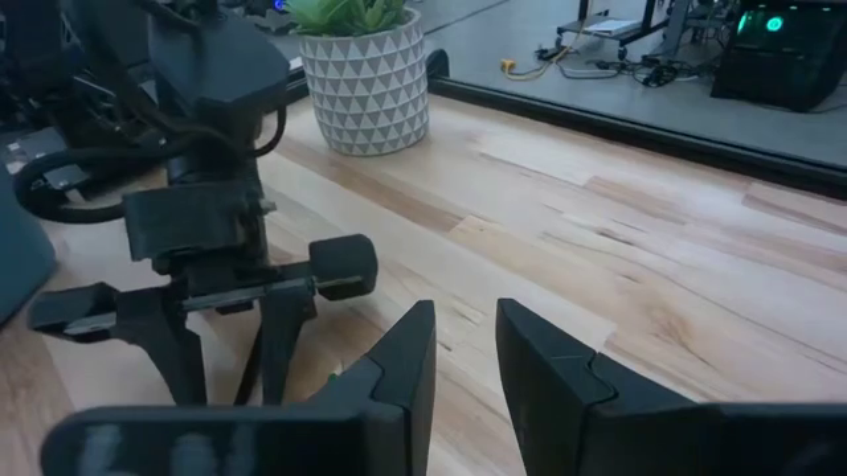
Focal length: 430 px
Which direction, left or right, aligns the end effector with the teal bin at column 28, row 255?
From what I can see, left.
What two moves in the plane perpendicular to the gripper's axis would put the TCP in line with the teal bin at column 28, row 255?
Shift 33.3 cm left and 7.7 cm down.
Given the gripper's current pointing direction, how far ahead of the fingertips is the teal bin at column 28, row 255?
Roughly 22.2 cm ahead of the tips.
